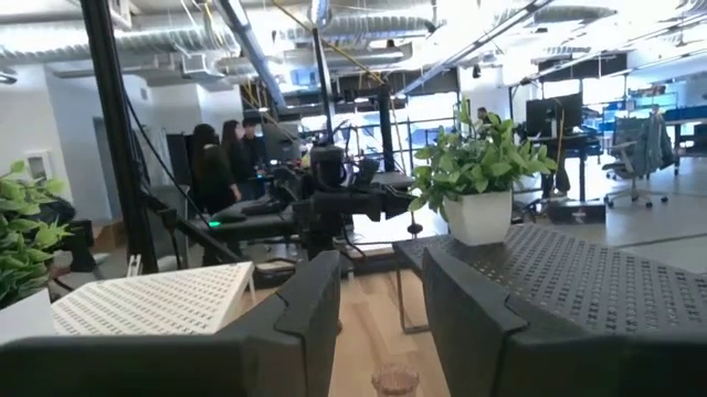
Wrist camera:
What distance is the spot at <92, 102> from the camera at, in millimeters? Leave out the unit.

4241

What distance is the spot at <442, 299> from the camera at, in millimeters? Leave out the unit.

88

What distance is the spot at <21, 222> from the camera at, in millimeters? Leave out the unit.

223

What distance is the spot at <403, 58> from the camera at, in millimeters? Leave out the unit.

4914

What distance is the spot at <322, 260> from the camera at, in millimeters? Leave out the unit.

91

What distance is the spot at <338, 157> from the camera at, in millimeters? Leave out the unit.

667

